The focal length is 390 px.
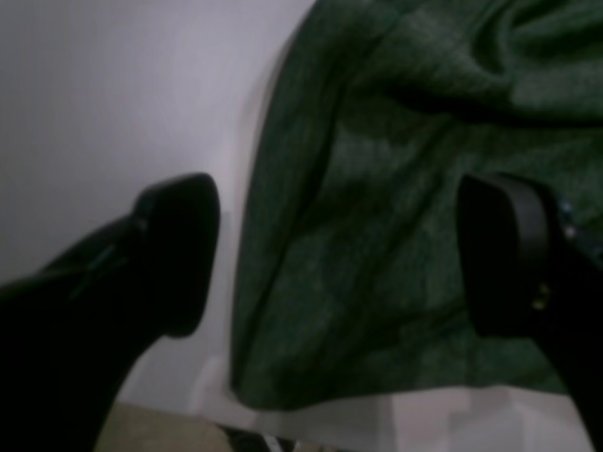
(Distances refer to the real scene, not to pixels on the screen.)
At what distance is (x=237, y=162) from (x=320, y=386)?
83 millimetres

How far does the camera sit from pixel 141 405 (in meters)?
0.134

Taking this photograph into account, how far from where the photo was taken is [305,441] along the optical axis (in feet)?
0.454

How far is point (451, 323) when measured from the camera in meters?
0.137

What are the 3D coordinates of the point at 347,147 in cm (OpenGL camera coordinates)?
(1.7, 2.8, -13.8)

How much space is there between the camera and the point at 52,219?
0.135 metres

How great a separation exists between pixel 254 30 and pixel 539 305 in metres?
0.127

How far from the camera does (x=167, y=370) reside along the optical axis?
5.31 inches

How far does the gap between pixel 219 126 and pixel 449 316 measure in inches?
4.21

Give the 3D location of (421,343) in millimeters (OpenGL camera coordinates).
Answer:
(44, -43, -137)

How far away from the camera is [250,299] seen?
13.6 centimetres

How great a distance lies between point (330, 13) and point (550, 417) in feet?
0.569

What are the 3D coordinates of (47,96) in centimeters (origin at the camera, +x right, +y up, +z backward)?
(-8.3, 4.3, -13.6)

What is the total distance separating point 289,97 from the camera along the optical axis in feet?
0.452

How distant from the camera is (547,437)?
0.140 m

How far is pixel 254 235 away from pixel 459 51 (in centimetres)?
10.0

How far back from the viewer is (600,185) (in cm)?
14.3

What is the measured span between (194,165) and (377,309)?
0.266 ft
